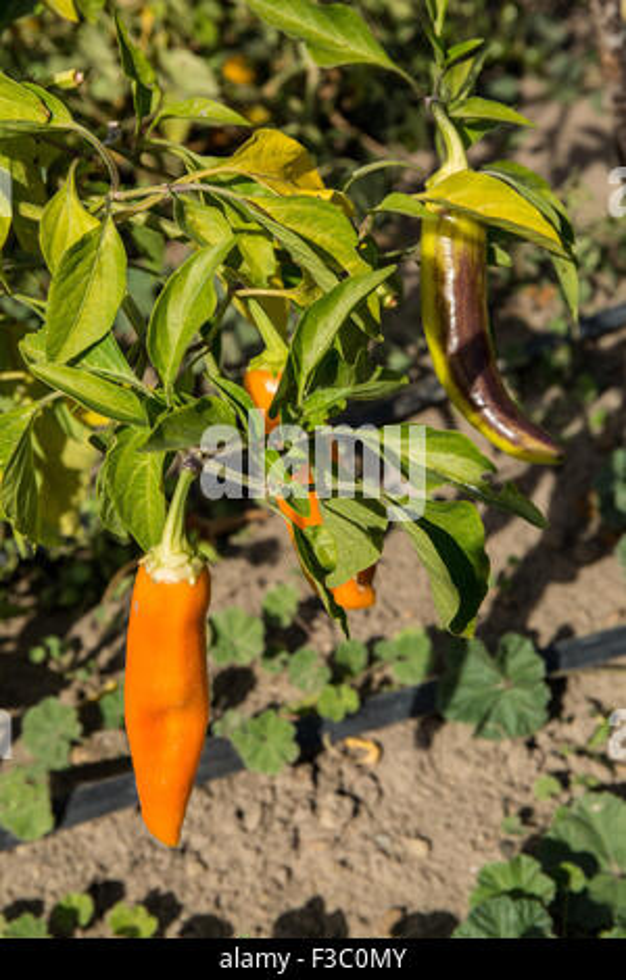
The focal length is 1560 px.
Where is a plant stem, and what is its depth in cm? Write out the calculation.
Position in the image: (178, 516)
Edge pixels: (170, 555), (188, 461)
Size in the image = √((188 - 170)² + (555 - 461)²) = 96 px
Physical size ≈ 4.0 cm
Distance = focal length × physical size / size in the image = 1560 × 4.0 / 96 = 65.0 cm
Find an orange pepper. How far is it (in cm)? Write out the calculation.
Position in the image: (167, 678)
Edge pixels: (163, 841), (180, 486)
Size in the image = √((180 - 163)² + (841 - 486)²) = 355 px
Physical size ≈ 15.0 cm
Distance = focal length × physical size / size in the image = 1560 × 15.0 / 355 = 65.9 cm
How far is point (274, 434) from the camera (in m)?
0.624
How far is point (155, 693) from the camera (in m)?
0.658
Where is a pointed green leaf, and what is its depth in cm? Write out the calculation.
Position in the image: (86, 292)
Edge pixels: (61, 361), (111, 219)
Size in the image = √((111 - 61)² + (361 - 219)²) = 151 px
Physical size ≈ 6.0 cm
Distance = focal length × physical size / size in the image = 1560 × 6.0 / 151 = 62.0 cm
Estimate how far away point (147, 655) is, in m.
0.652
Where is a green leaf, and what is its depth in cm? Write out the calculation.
Position in the image: (495, 207)
Edge pixels: (441, 182), (564, 247)
Size in the image = √((564 - 441)² + (247 - 182)²) = 139 px
Physical size ≈ 5.8 cm
Distance = focal length × physical size / size in the image = 1560 × 5.8 / 139 = 65.1 cm
